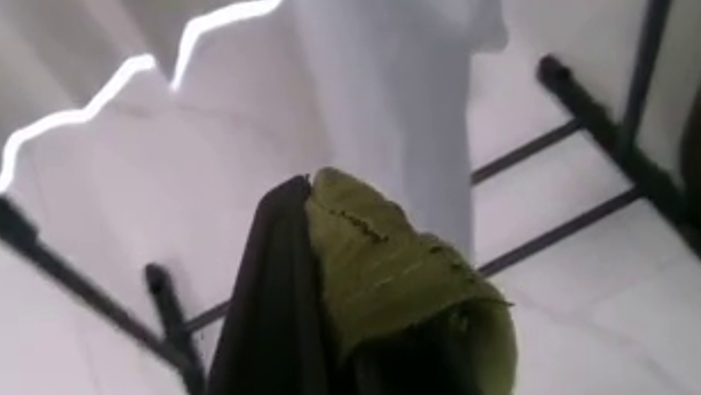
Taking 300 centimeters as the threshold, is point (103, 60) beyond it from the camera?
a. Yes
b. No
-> b. No
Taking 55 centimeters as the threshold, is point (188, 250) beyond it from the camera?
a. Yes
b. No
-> a. Yes
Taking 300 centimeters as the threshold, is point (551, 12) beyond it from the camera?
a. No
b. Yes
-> a. No
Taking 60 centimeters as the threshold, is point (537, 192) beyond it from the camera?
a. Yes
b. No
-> a. Yes
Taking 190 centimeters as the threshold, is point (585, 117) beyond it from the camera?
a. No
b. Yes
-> a. No
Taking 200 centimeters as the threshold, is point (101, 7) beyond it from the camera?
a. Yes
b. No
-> b. No
